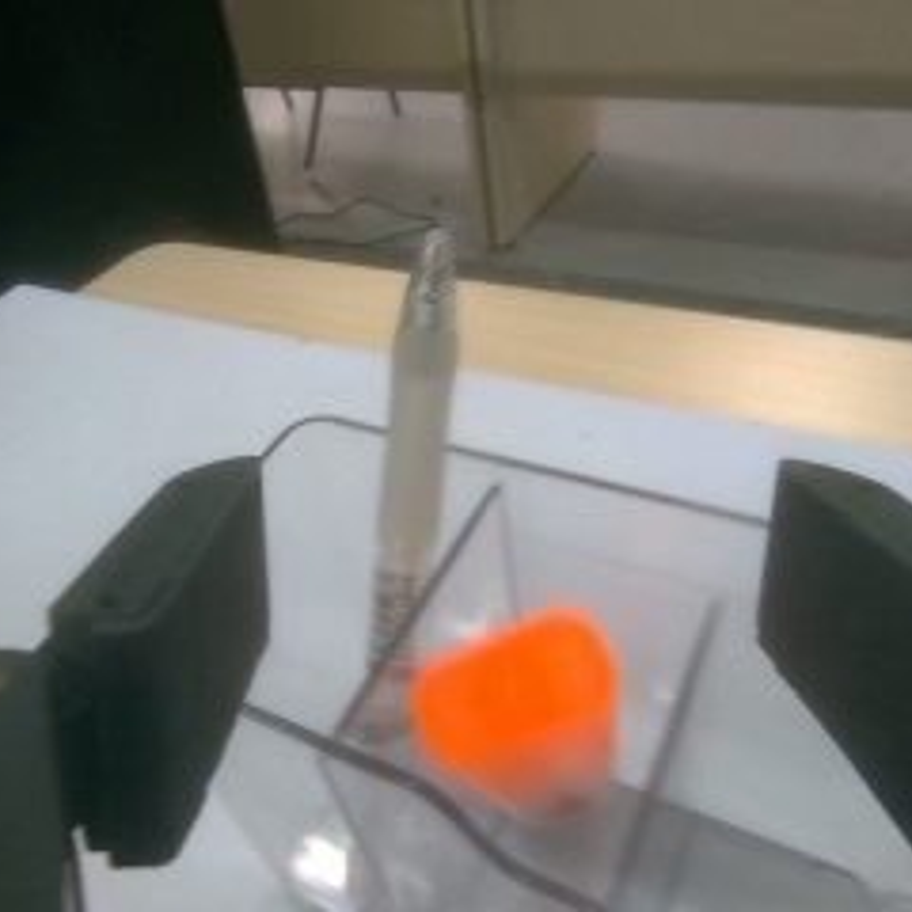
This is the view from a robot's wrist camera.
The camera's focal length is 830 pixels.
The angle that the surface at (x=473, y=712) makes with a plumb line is 72 degrees.
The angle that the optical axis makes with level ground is 42 degrees.
